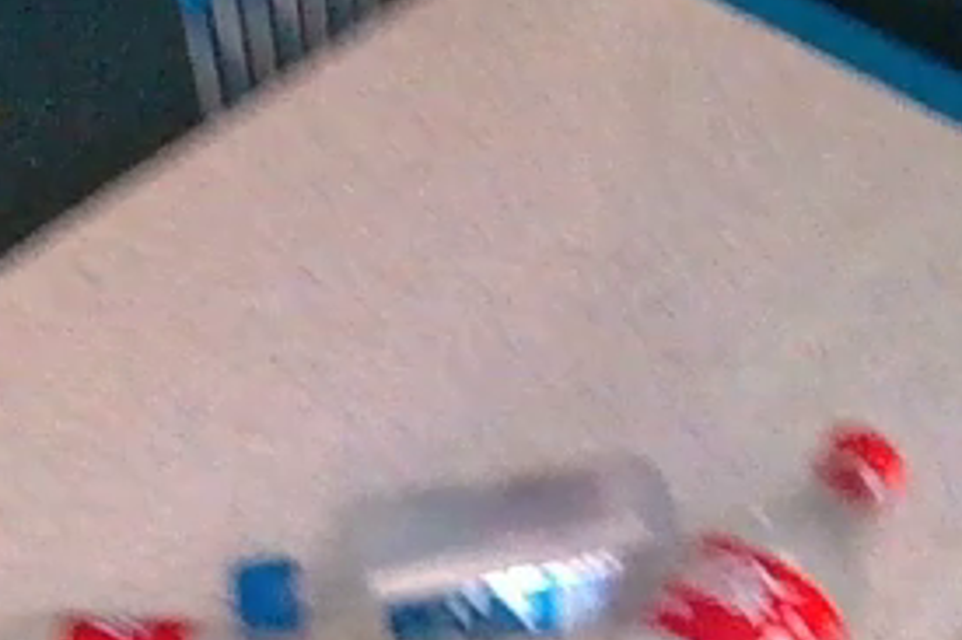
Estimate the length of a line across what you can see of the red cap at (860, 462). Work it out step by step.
Physical size ≈ 3.2 cm
Edges: (827, 446), (905, 485)
Apparent size = sqrt((905 - 827)^2 + (485 - 446)^2) = 87 px
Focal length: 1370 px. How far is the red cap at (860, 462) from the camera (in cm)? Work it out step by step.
Depth = focal length * physical size / apparent size = 1370 * 3.2 / 87 = 50.4 cm
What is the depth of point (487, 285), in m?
0.629
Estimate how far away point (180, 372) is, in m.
0.612
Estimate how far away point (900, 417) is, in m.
0.568
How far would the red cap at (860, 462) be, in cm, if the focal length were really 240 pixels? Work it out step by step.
Depth = focal length * physical size / apparent size = 240 * 3.2 / 87 = 8.8 cm
